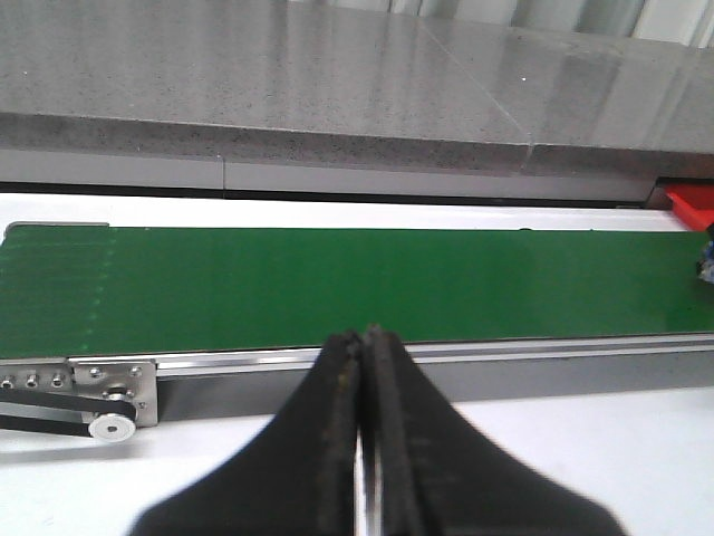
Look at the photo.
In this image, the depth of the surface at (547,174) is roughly 71.7 cm.
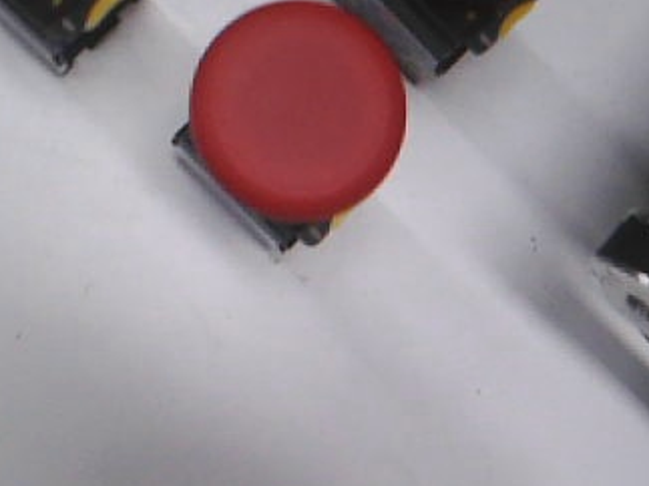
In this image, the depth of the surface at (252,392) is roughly 23.9 cm.
